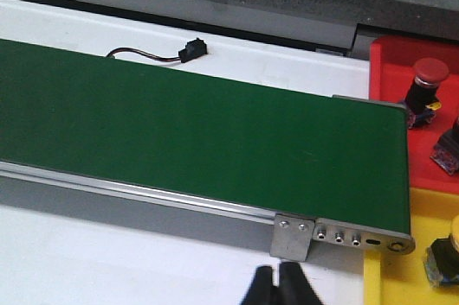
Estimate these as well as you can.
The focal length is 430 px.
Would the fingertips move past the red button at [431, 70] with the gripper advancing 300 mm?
no
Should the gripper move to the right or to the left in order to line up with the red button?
right
